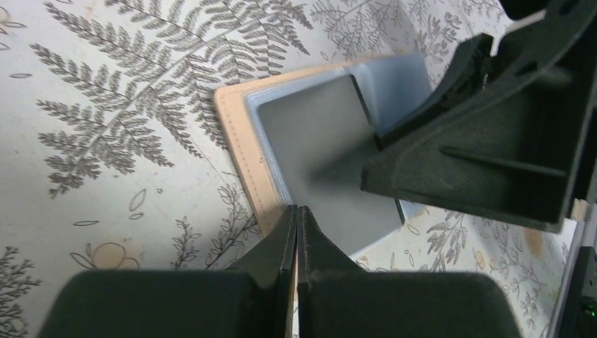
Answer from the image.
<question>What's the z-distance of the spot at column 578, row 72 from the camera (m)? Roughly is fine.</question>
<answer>0.13 m</answer>
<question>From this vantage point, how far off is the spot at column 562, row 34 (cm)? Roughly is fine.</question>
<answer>12 cm</answer>
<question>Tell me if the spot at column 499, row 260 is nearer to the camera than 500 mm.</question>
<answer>yes</answer>
